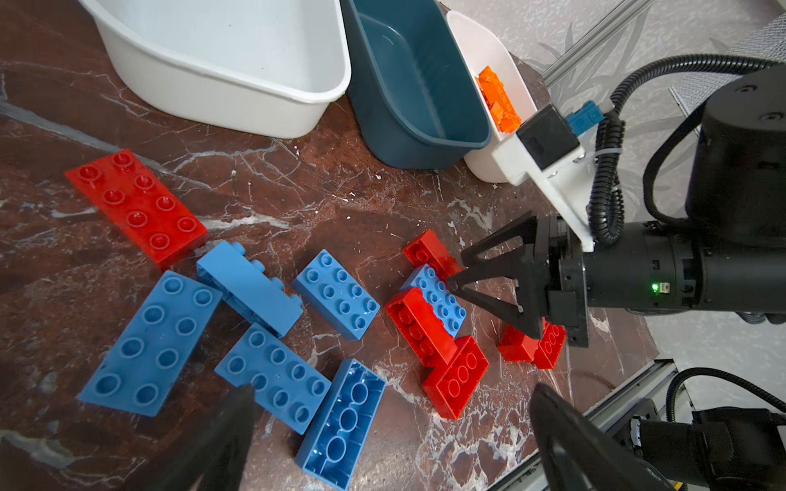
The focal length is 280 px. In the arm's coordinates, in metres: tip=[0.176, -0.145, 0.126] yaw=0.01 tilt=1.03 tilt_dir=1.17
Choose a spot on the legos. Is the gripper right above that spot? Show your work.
Legos: pixel (336, 293)
Spot straight below the gripper: (299, 395)
Offset right in the picture ≈ 0.018 m
Offset up in the picture ≈ 0.063 m
Picture right, in the arm's axes = (cos(yaw), sin(yaw)) = (cos(0.01), sin(0.01)) = (1.000, 0.010)
Picture up, in the arm's axes = (-sin(yaw), cos(yaw)) = (-0.010, 1.000)
Move = offset right × picture right + offset up × picture up = 0.018 × (1.000, 0.010) + 0.063 × (-0.010, 1.000) = (0.017, 0.063) m
Goal = tip + move = (0.176, -0.145) + (0.017, 0.063) = (0.193, -0.082) m
Length of the move = √(0.017² + 0.063²) = 0.065 m
Lined up (within 0.02 m)? 0.065 ≥ 0.02, so no
